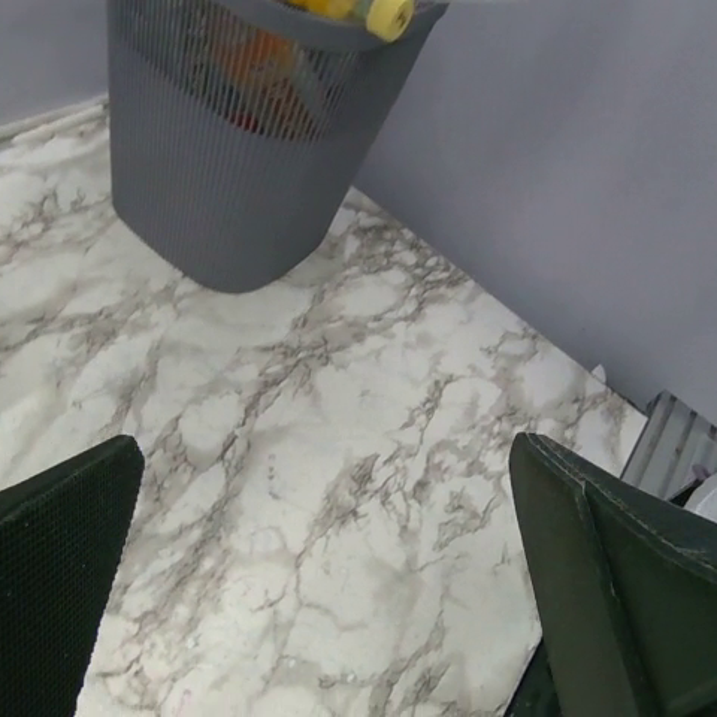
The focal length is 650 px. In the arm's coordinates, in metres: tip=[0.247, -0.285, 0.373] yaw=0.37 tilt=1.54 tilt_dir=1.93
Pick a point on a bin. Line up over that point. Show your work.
Bin: at (232, 141)
Where the gripper would land: below the picture
Gap right in the picture ≈ -0.032 m
Gap up in the picture ≈ 0.374 m
Picture right, in the arm's axes = (cos(yaw), sin(yaw)) = (cos(0.37), sin(0.37)) = (0.932, 0.362)
Picture up, in the arm's axes = (-sin(yaw), cos(yaw)) = (-0.362, 0.932)
Move = gap right × picture right + gap up × picture up = -0.032 × (0.932, 0.362) + 0.374 × (-0.362, 0.932) = (-0.165, 0.337) m
Goal = tip + move = (0.247, -0.285) + (-0.165, 0.337) = (0.082, 0.052) m
Distance to move = √((-0.165)² + 0.337²) = 0.375 m
Lined up to begin with (within 0.02 m)? 0.375 ≥ 0.02, so no
